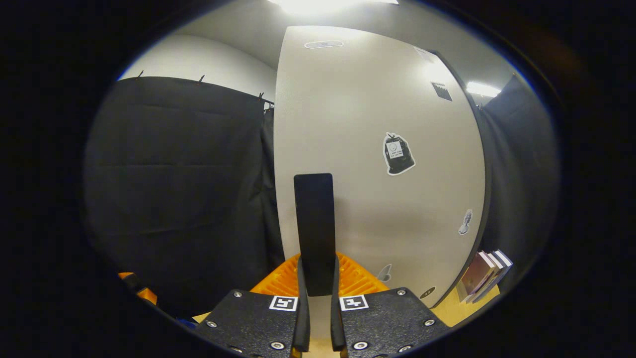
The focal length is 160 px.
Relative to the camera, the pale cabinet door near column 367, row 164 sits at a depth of 16.6 cm.
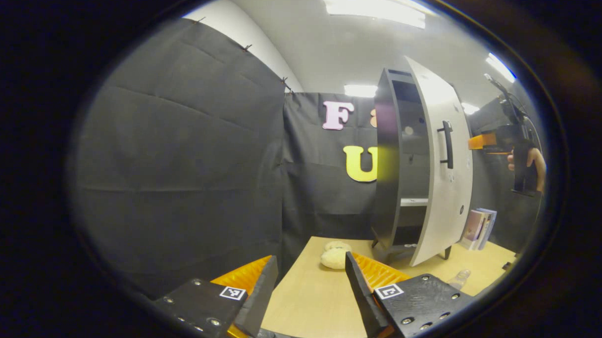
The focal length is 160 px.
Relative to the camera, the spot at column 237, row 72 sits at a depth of 83.0 cm.
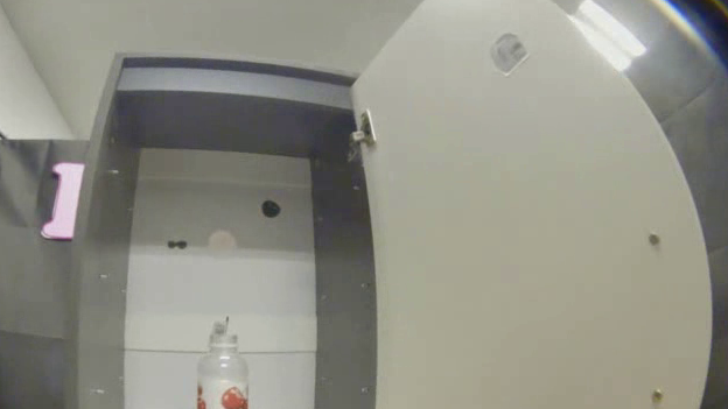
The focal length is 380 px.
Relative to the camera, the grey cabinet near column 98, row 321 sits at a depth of 35.5 cm.
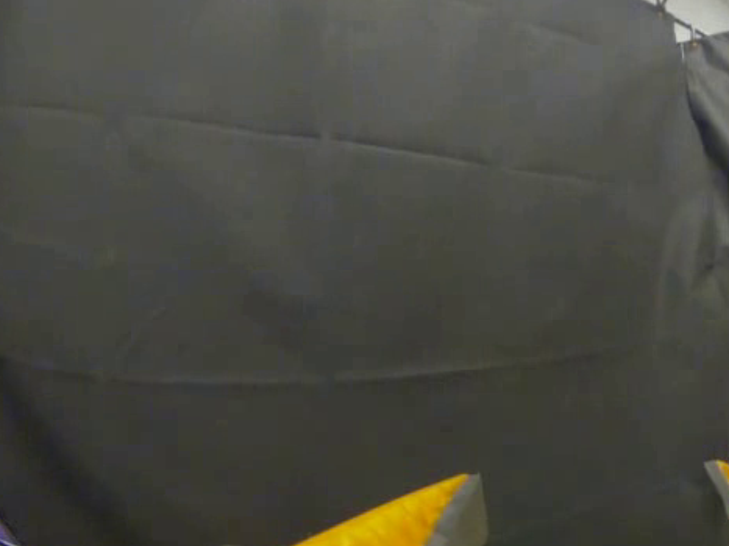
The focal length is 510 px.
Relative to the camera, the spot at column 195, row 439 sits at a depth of 67.5 cm.
